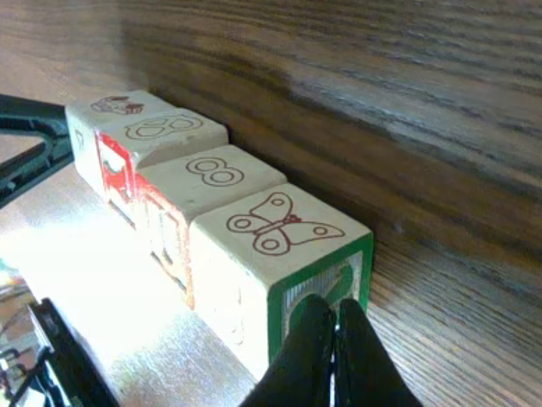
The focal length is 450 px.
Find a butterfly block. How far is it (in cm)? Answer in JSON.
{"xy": [280, 248], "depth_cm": 9.4}
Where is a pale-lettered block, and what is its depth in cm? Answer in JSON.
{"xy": [197, 183], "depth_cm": 11.7}
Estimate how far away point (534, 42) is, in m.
0.07
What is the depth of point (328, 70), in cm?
10.6
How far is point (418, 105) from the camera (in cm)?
9.0
